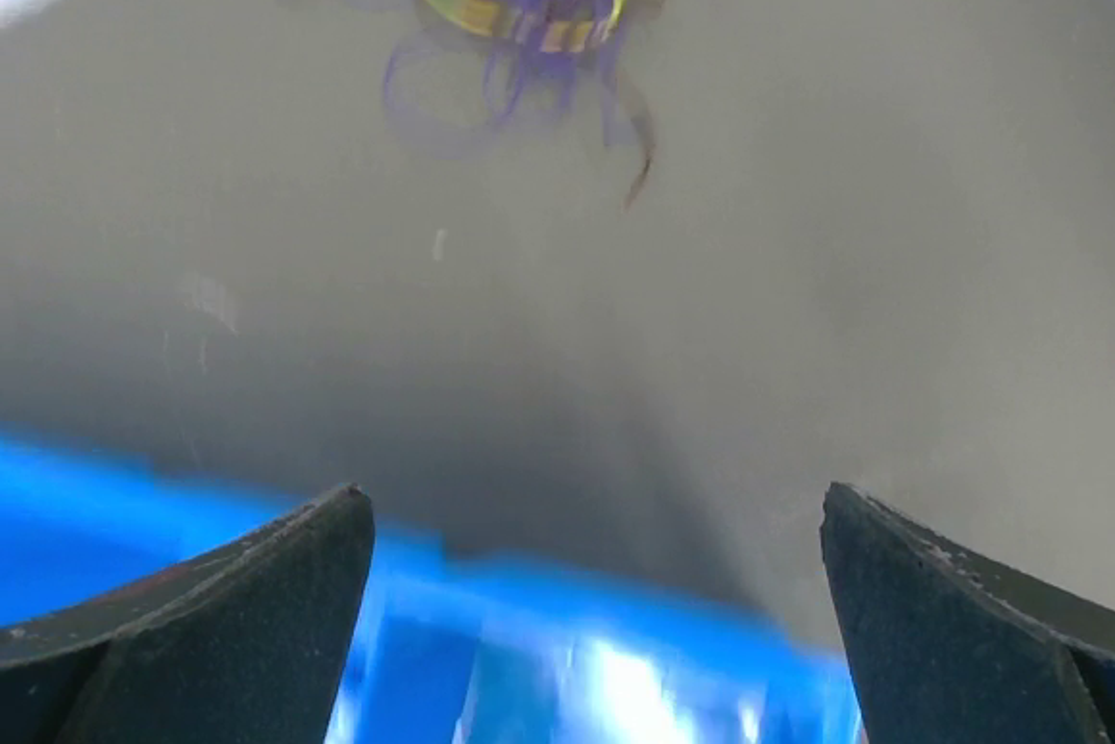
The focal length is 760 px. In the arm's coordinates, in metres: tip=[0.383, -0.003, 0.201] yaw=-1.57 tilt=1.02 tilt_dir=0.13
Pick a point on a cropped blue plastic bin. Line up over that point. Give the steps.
Cropped blue plastic bin: pixel (527, 706)
Where the gripper would land: (683, 497)
Error right in the image ≈ -0.068 m
Error up in the image ≈ -0.091 m
Image right, in the arm's axes = (cos(yaw), sin(yaw)) = (cos(-1.57), sin(-1.57)) = (0.001, -1.000)
Image up, in the arm's axes = (-sin(yaw), cos(yaw)) = (1.000, 0.001)
Move = error right × image right + error up × image up = -0.068 × (0.001, -1.000) + (-0.091) × (1.000, 0.001) = (-0.091, 0.068) m
New position = tip + move = (0.383, -0.003) + (-0.091, 0.068) = (0.292, 0.065) m
Distance to move = √((-0.091)² + 0.068²) = 0.114 m
Lined up to begin with (within 0.02 m)? 0.114 ≥ 0.02, so no
